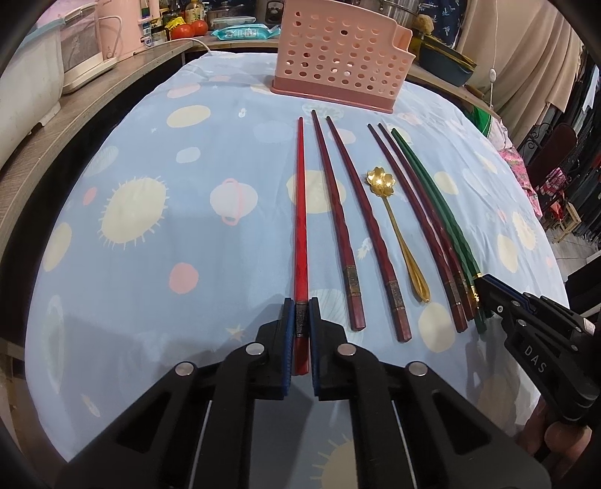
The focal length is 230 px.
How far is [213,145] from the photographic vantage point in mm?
188

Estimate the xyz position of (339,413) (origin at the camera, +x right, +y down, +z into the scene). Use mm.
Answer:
(21, 91, 99)

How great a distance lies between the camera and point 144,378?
0.296 feet

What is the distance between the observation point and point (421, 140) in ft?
0.830

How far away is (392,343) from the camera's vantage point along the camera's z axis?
0.123 meters

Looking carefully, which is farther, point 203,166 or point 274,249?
point 203,166

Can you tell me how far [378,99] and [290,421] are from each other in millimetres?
369

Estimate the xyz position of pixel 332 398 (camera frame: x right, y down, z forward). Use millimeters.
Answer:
(10, 51, 63)

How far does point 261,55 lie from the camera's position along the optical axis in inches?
14.94

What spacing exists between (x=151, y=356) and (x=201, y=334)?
35 mm

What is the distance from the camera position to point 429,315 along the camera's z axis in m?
0.135

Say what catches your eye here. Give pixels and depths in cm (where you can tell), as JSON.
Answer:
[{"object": "blue cloth", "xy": [150, 263], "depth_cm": 12.5}, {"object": "red chopstick", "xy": [300, 210], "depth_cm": 16.2}, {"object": "gold flower spoon", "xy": [394, 225], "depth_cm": 17.0}, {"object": "counter", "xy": [94, 98]}, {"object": "pink perforated holder", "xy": [338, 52], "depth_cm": 21.1}]

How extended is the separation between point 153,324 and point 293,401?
0.089 m

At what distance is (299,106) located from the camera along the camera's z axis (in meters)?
0.246

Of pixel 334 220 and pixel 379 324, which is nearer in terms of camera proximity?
pixel 379 324

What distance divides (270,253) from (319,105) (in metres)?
0.213

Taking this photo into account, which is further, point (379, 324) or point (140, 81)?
point (140, 81)

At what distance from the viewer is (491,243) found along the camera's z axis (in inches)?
7.10
